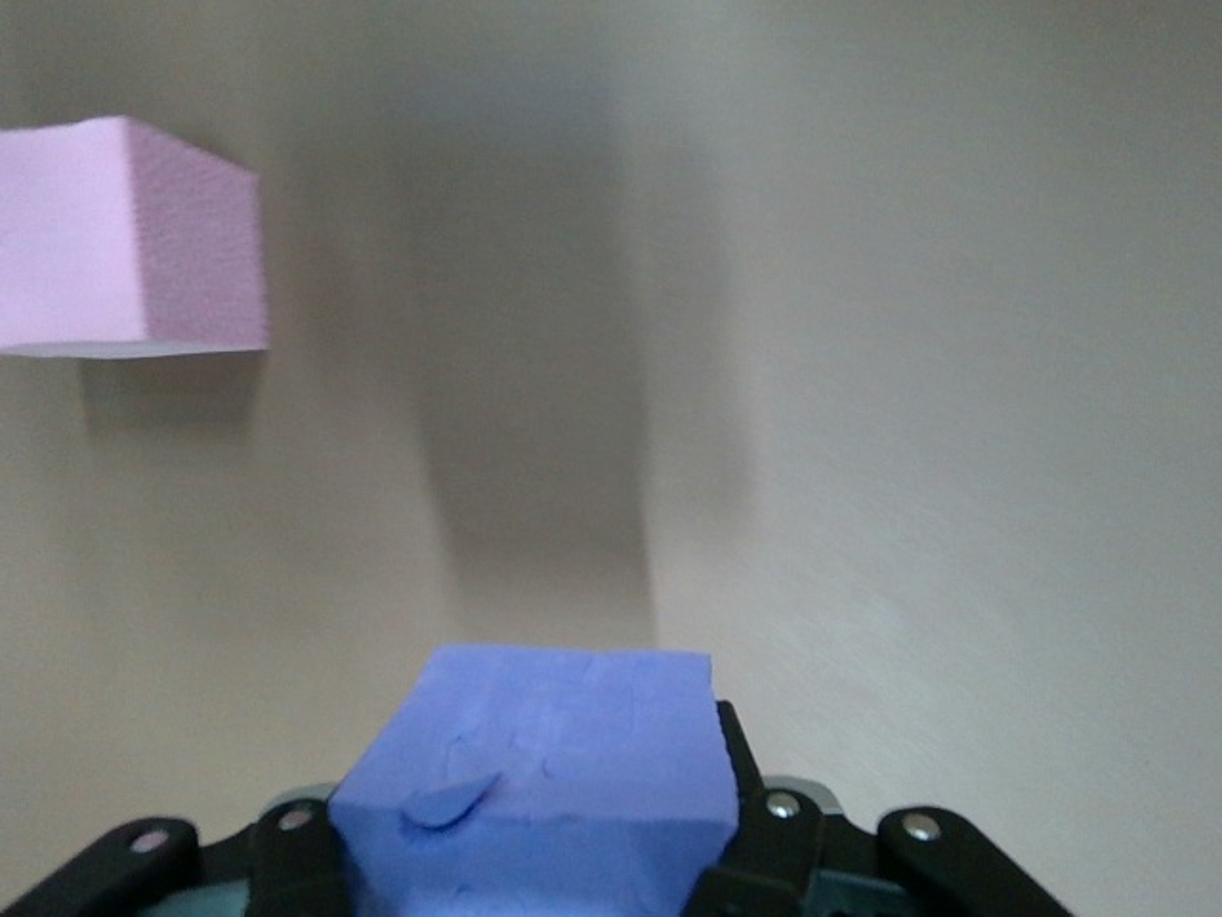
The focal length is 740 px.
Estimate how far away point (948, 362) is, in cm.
22.6
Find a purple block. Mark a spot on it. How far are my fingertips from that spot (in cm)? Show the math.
Where the fingertips would meet: at (567, 730), depth ≈ 16.4 cm
Purple block: at (541, 782), depth ≈ 11.6 cm
Ahead = object depth - fingertip depth = 11.6 - 16.4 = -4.8 cm
Right of the fingertips ≈ -0.1 cm
Down from the fingertips ≈ -0.9 cm
Straight-line distance = sqrt(ahead^2 + right^2 + down^2) = sqrt((-4.8)^2 + (-0.1)^2 + (-0.9)^2) = 4.9 cm
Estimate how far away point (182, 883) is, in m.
0.100
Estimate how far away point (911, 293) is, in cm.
22.6
